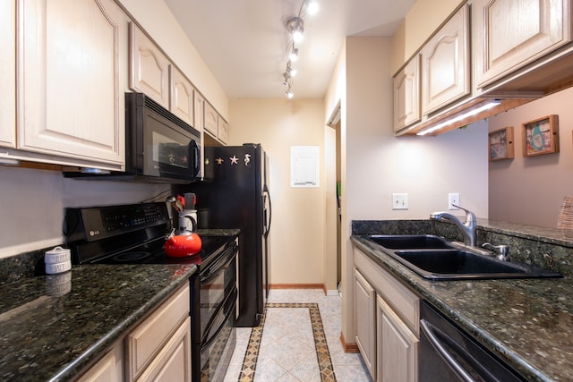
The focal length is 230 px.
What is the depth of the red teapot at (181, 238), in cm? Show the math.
Endpoints: (183, 215), (183, 258)
Real size ≈ 23.9 cm
Size in the image = 258 - 215 = 43 px
Distance = focal length × real size / size in the image = 230 × 23.9 / 43 = 127.8 cm
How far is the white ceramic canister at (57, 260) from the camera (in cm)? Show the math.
Endpoints: (57, 246), (57, 274)
Real size ≈ 11.8 cm
Size in the image = 274 - 246 = 28 px
Distance = focal length × real size / size in the image = 230 × 11.8 / 28 = 96.9 cm
